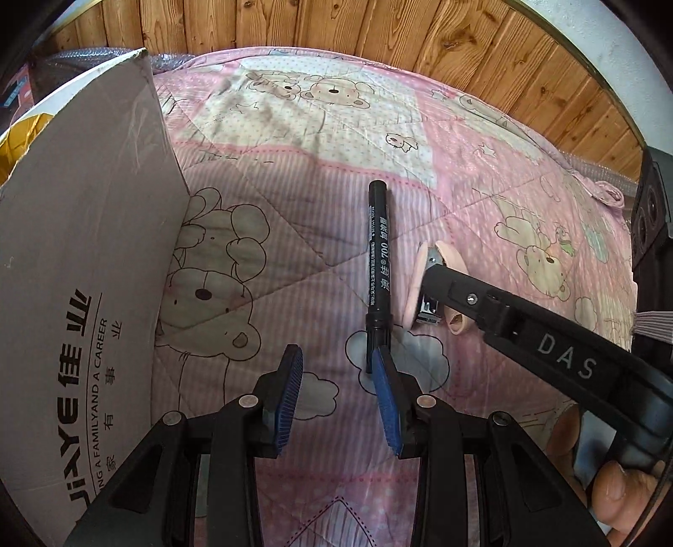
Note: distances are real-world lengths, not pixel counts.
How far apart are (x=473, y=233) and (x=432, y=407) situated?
16.6 centimetres

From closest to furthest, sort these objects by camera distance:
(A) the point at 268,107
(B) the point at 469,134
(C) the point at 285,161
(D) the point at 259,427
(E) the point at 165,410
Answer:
(D) the point at 259,427
(E) the point at 165,410
(C) the point at 285,161
(A) the point at 268,107
(B) the point at 469,134

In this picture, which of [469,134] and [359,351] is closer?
[359,351]

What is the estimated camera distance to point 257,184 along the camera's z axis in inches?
6.82

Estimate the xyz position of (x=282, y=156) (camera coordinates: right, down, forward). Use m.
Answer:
(-0.043, -0.104, 0.187)

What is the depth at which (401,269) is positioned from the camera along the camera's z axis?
0.167 meters

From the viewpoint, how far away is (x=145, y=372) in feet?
0.352

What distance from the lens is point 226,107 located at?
0.671ft

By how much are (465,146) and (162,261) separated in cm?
31.9

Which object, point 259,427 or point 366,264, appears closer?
point 259,427

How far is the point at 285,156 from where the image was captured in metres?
0.187

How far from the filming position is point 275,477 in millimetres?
109

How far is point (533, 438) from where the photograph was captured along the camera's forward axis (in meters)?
0.133

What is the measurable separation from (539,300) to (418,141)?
7.66 inches

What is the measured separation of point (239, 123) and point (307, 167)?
0.093 meters

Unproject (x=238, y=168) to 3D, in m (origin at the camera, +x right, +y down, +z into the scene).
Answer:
(-0.076, -0.091, 0.177)

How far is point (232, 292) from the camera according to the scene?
143 millimetres

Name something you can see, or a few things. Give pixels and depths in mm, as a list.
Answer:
- black marker (377,269): 153 mm
